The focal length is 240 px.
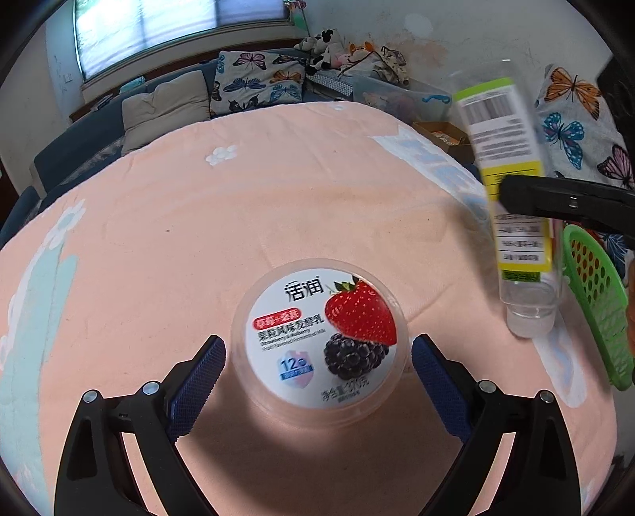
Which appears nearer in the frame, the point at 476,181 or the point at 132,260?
the point at 132,260

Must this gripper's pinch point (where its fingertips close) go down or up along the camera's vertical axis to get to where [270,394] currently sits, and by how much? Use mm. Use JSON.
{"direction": "down", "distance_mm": 21}

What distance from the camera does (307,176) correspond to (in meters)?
0.217

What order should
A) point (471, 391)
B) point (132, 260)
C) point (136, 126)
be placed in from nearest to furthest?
point (471, 391), point (132, 260), point (136, 126)

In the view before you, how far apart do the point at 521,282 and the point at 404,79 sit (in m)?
1.310

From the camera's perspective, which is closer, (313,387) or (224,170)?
(313,387)

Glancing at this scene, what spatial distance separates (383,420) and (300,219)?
0.482 ft

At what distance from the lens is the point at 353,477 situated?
3.40 inches

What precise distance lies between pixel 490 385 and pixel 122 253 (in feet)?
0.854

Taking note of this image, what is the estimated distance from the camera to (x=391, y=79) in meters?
0.943

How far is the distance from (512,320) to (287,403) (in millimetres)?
149

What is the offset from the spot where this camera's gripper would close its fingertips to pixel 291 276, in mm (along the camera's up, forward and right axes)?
(31, 2, -14)

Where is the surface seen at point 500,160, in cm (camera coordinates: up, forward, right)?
(5.1, 8.1, 8.6)

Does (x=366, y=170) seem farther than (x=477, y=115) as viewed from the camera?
Yes

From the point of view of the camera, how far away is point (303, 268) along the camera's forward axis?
136 millimetres

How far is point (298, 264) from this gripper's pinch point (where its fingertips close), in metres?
0.040

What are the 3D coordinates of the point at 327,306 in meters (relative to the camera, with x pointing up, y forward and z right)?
(-0.018, 0.123, 0.005)

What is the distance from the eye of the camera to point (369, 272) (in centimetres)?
15.6

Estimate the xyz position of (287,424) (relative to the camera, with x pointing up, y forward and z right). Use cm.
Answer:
(-7.6, 10.4, -1.4)

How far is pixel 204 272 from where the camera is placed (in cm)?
15.4

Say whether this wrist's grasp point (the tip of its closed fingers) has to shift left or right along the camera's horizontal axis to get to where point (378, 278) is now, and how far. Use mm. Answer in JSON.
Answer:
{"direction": "right", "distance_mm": 40}

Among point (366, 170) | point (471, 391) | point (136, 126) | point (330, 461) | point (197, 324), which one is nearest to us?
point (471, 391)

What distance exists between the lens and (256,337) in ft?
0.365

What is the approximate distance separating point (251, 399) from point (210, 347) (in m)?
0.037

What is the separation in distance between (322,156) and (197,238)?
155 millimetres

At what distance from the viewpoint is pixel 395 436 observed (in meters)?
0.099

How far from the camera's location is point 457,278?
0.155 meters
